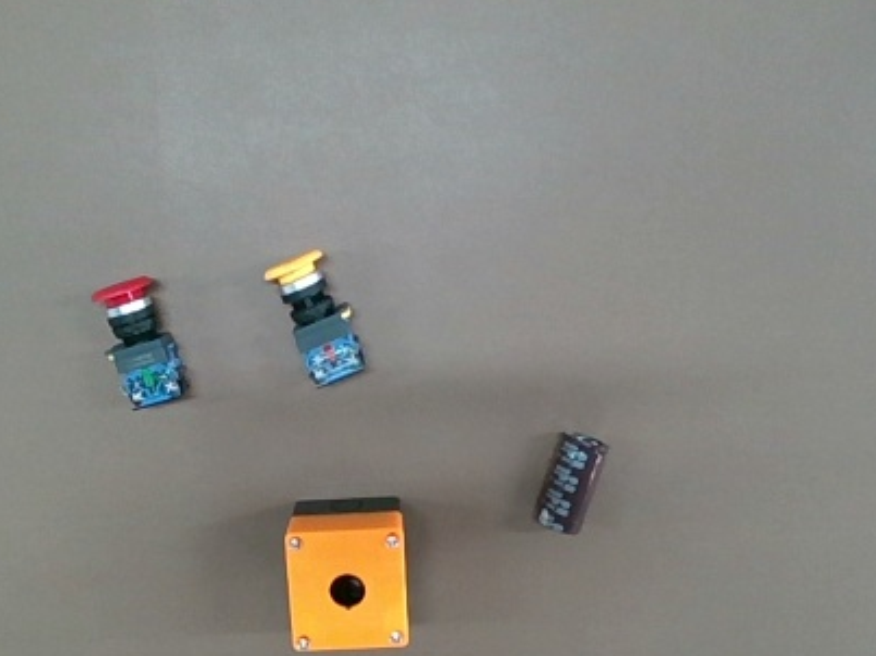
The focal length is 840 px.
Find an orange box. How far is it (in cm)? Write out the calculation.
Pixel: (342, 544)
Edge pixels: (343, 501), (350, 648)
Span in the image = sqrt((350 - 343)**2 + (648 - 501)**2) = 147 px
Real span ~ 9.1 cm
Depth = focal length * real span / span in the image = 840 * 9.1 / 147 = 52.0 cm
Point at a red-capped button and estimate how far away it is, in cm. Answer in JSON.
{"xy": [120, 294], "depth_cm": 50.7}
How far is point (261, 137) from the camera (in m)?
0.518
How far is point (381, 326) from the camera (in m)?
0.541
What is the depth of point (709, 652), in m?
0.586
